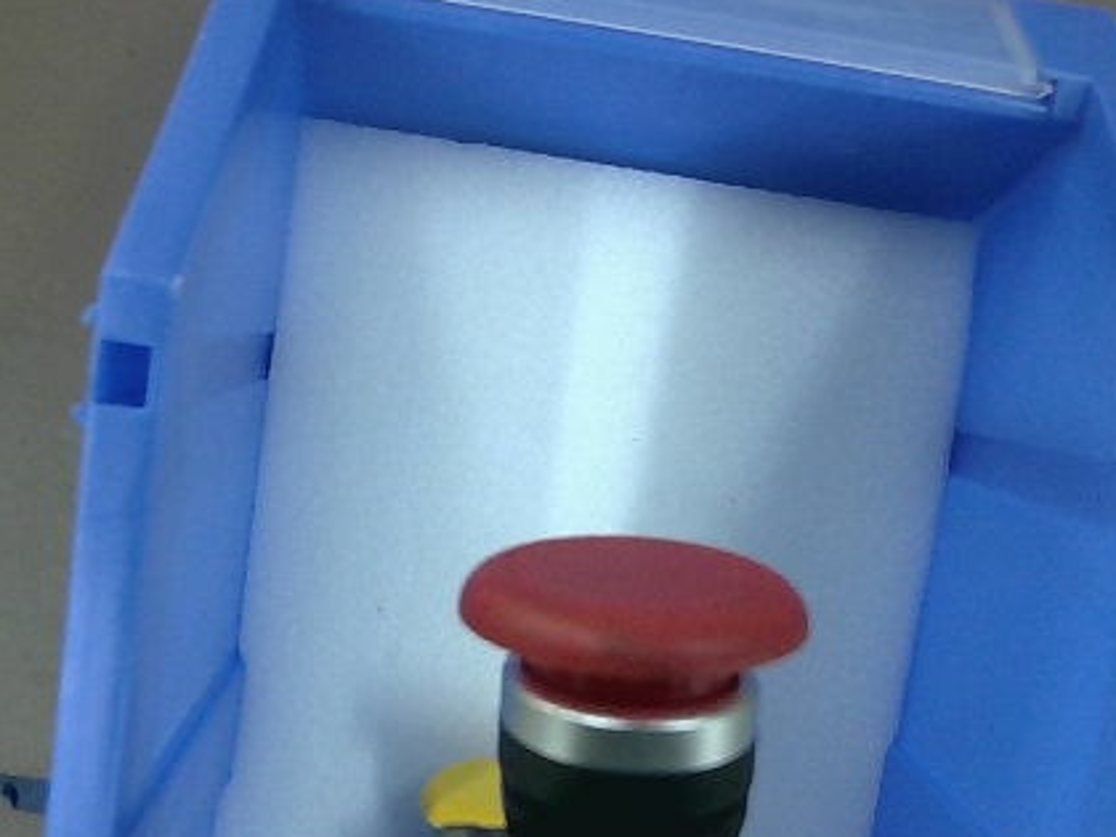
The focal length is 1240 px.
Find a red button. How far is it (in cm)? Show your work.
Position in the image: (625, 625)
Endpoints: (471, 627), (806, 627)
Size in pixels = 806 − 471 = 335 px
True size ≈ 4.1 cm
Distance = focal length × true size ÷ size in pixels = 1240 × 4.1 ÷ 335 = 15.2 cm
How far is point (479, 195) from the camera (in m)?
0.308
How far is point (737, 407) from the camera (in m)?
0.317
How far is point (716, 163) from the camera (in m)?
0.303
